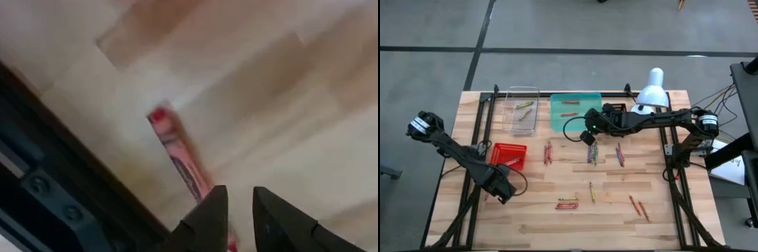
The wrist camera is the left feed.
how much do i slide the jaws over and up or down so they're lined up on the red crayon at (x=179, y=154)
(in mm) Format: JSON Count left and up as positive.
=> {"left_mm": 27, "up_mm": 5}
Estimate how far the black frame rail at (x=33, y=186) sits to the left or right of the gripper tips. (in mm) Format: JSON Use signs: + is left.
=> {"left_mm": 96}
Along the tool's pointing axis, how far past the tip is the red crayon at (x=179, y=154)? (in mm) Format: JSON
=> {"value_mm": 34}
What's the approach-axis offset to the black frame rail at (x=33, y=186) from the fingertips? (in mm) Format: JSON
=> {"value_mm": 26}
